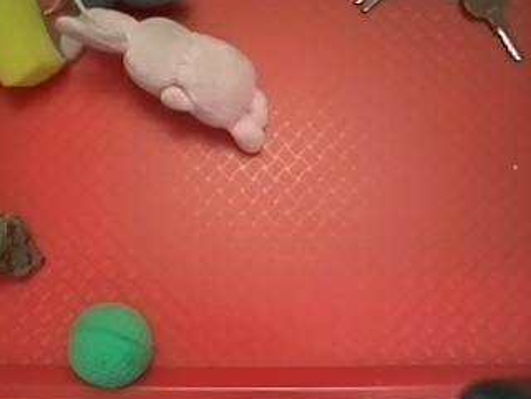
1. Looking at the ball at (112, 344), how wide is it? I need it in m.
0.038 m
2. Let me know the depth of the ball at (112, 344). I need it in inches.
9.7 in
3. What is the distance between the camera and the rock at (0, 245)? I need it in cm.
24.5 cm
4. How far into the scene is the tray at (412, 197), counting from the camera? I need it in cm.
27.9 cm
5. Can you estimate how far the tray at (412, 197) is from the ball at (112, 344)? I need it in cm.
16.5 cm
